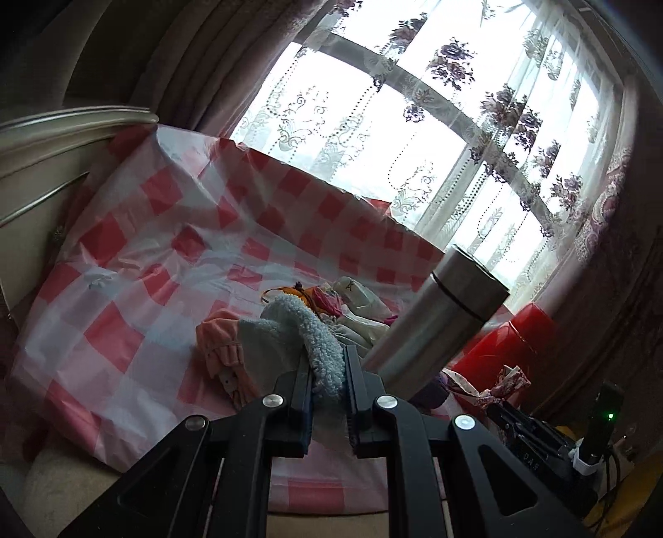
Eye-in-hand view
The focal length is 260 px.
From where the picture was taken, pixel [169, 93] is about 294 millimetres away.
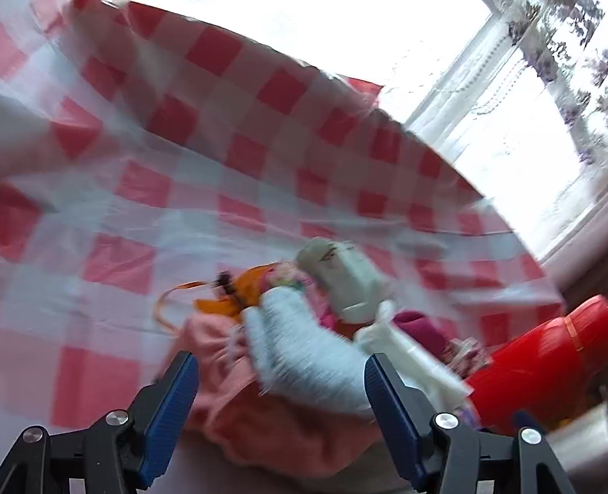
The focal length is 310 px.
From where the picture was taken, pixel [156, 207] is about 277 millimetres away.
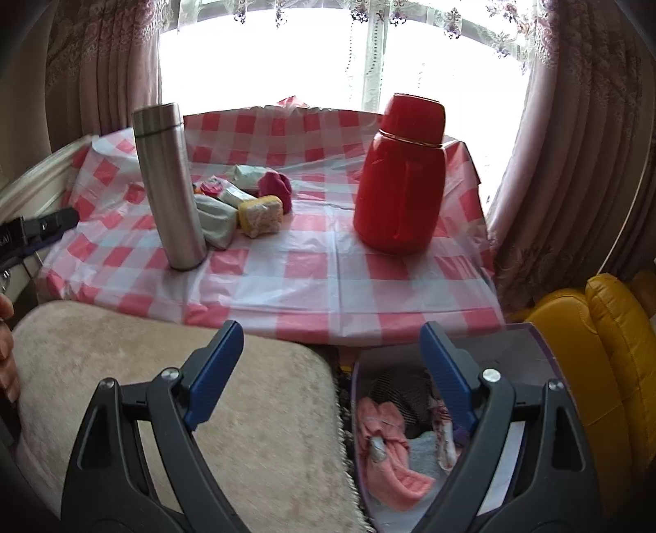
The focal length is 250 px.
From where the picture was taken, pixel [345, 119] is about 624 millimetres away.
